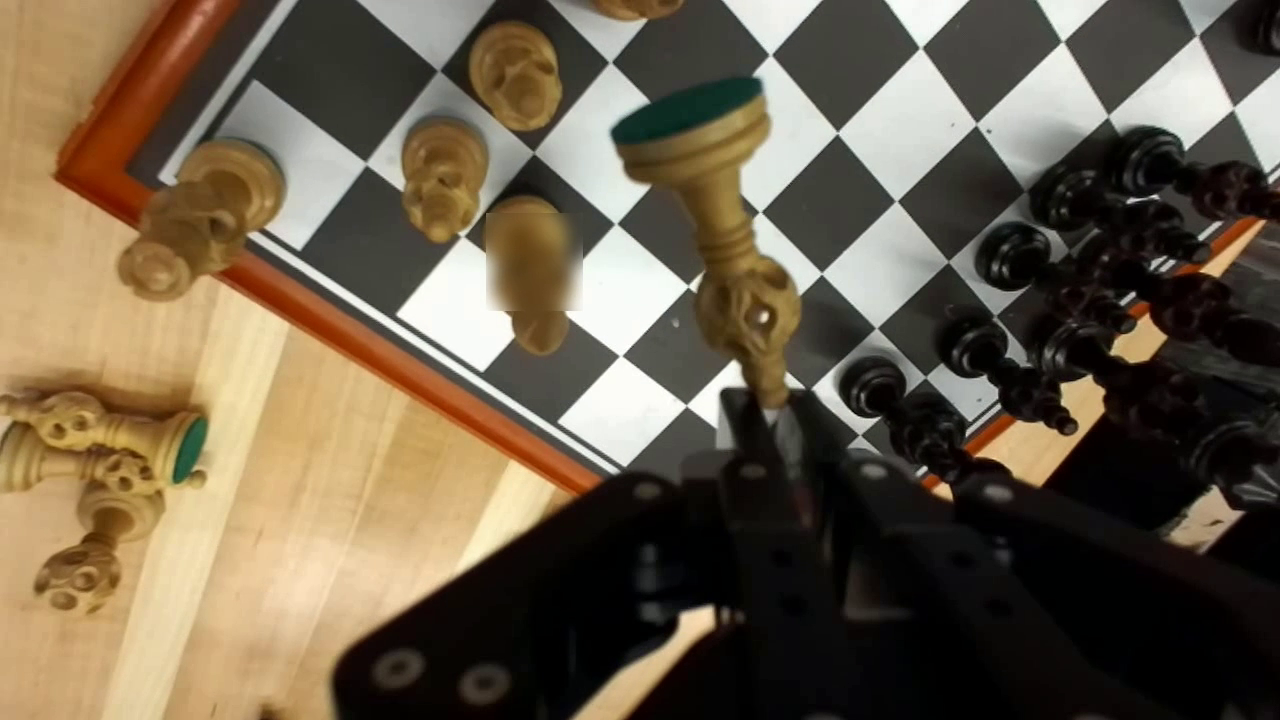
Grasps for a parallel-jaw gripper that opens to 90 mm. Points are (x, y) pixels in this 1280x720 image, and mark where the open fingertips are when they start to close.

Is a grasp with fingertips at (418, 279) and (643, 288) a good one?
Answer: Yes

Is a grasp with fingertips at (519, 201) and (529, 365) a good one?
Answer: Yes

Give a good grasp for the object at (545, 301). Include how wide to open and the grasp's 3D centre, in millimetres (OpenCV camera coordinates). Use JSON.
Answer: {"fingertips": [[460, 292], [603, 273]], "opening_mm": 42, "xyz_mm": [-32, -23, 219]}

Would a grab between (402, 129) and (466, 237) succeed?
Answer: Yes

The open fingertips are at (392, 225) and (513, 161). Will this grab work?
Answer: Yes

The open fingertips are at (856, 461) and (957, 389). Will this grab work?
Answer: Yes

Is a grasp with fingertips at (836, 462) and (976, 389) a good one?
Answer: Yes

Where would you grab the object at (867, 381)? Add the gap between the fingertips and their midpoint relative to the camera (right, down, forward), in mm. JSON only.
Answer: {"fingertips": [[845, 477], [969, 368]], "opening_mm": 66, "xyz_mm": [107, 26, 297]}

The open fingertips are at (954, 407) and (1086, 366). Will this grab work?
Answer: No

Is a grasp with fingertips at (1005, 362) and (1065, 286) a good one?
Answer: No

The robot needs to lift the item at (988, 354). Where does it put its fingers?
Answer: [[989, 416], [1044, 352]]

